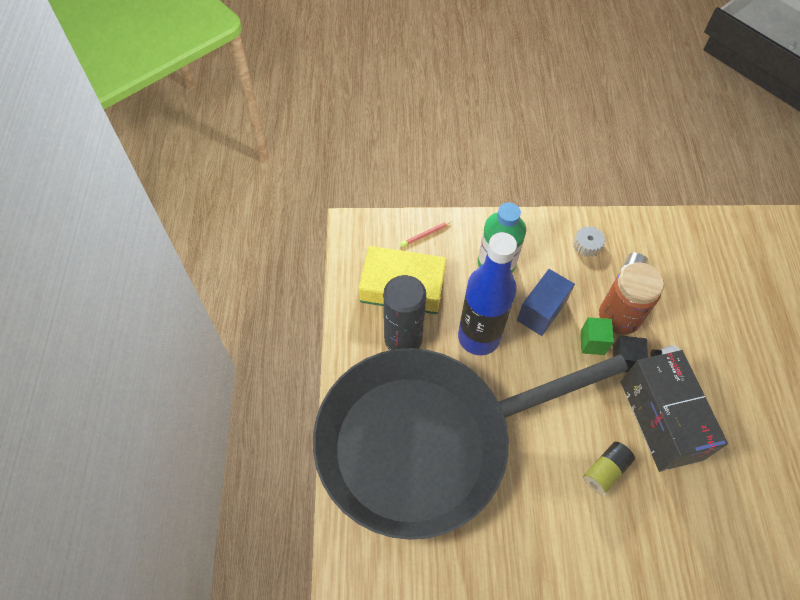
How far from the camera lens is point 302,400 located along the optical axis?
5.157ft

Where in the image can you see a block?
(596, 336)

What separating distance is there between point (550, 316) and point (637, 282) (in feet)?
0.388

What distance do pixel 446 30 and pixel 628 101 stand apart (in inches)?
24.61

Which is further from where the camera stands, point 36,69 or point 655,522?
point 655,522

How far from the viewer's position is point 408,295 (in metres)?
0.820

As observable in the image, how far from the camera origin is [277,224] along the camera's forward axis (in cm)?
181.4

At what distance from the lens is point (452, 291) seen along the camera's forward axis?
3.208ft

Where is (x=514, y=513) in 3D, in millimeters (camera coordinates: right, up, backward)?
(140, -262, -826)

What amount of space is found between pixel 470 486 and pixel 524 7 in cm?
188.9

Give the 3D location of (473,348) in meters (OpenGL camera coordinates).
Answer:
(0.100, -0.066, -0.914)

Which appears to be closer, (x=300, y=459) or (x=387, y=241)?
(x=387, y=241)

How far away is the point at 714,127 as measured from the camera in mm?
2000

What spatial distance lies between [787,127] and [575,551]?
5.663 ft

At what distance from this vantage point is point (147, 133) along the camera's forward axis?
196.6 cm

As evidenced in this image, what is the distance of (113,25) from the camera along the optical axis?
1.513 m

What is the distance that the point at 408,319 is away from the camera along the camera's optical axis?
32.65 inches

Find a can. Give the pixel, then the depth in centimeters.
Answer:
[404,312], 81.3 centimeters

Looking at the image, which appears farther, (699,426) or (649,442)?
(649,442)
